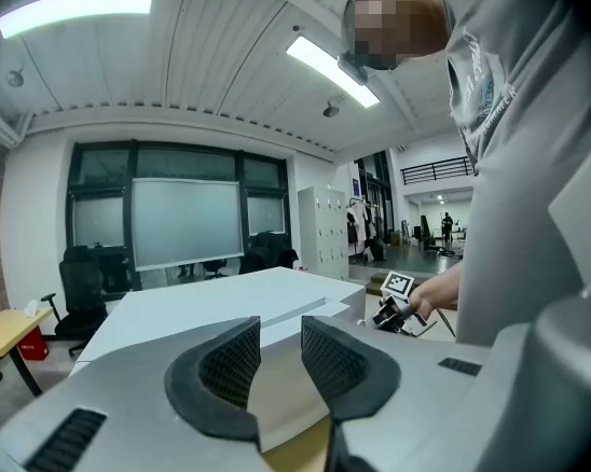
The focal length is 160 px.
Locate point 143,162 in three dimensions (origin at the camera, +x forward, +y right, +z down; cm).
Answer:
(176.0, -226.7, -114.4)

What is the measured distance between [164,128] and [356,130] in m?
3.237

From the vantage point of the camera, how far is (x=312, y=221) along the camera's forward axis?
2774 mm

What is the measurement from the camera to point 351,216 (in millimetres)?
3744

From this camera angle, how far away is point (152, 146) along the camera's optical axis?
1.770 meters

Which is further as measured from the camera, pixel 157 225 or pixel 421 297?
pixel 157 225

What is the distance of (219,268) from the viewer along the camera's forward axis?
8.206 ft

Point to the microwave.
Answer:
[204, 305]

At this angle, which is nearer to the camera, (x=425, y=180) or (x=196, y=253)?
(x=196, y=253)

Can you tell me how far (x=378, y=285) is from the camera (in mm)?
2826

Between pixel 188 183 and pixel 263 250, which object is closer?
pixel 263 250

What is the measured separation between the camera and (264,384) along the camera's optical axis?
157 millimetres

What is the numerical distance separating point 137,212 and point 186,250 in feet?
2.986

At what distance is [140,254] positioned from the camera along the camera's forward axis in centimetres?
172.0

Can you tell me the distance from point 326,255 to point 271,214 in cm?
128.3

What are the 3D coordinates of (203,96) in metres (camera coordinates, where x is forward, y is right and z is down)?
(1.538, -1.153, -1.832)

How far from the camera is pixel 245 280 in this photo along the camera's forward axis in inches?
15.78

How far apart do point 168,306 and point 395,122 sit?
369.2 centimetres
